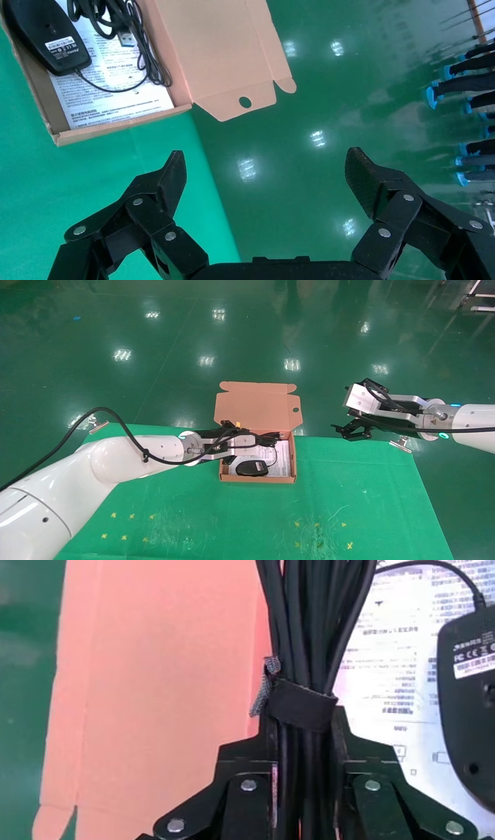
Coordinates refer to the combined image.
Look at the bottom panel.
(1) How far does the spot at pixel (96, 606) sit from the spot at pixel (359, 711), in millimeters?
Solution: 261
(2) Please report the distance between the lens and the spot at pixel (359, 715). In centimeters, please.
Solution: 29.0
